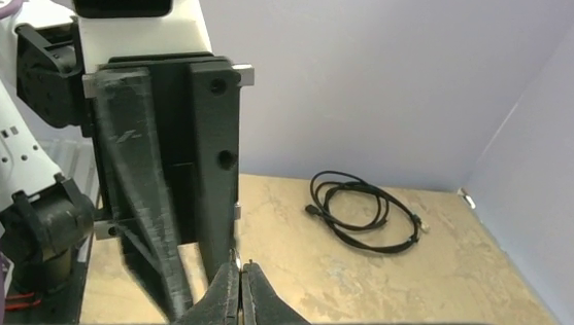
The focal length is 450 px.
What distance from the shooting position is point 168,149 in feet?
0.686

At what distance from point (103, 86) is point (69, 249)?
39.4 cm

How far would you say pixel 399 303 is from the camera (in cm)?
66.4

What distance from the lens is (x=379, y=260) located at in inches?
28.67

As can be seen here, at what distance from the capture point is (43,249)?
425 millimetres

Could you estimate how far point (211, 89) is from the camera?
0.644 feet

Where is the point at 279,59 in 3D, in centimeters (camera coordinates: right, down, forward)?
(-1.4, -16.7, 73.0)

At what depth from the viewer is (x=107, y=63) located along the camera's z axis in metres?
0.192

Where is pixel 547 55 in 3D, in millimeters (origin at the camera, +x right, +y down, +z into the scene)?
(461, -191, 840)

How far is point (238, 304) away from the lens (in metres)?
0.102

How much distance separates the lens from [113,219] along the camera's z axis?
219mm

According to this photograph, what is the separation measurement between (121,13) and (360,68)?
621mm

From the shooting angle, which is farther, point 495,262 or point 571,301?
point 495,262

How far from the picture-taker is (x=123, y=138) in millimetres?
182

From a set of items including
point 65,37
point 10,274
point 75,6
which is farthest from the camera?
point 10,274

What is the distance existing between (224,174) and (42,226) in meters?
0.321

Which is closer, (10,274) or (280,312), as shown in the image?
(280,312)

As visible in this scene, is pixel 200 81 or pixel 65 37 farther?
pixel 65 37

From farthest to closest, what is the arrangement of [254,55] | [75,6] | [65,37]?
1. [254,55]
2. [65,37]
3. [75,6]

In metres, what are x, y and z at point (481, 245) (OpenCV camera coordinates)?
(0.351, 0.151, 0.839)

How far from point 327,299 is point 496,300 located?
29.1 centimetres

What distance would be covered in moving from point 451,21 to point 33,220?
26.90 inches

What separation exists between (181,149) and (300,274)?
1.579 feet
